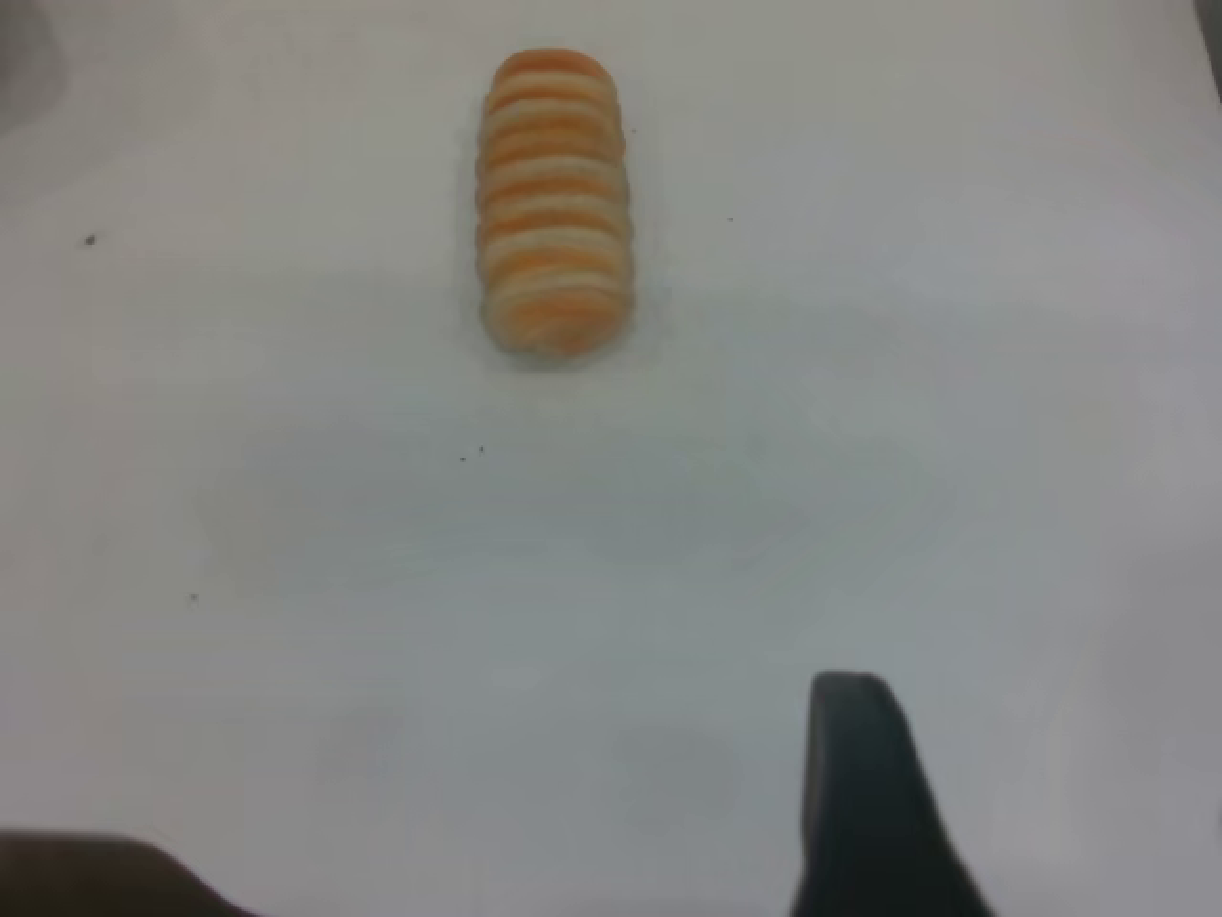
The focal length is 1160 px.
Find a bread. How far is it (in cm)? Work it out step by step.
Pixel: (554, 180)
Endpoints: (480, 207), (627, 200)
Apparent size = sqrt((627 - 480)^2 + (207 - 200)^2) = 147 px
Physical size: about 6.1 cm
Distance = focal length * physical size / apparent size = 1160 * 6.1 / 147 = 48.1 cm
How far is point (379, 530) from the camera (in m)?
0.45
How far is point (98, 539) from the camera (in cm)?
44.4
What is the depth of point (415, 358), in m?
0.48
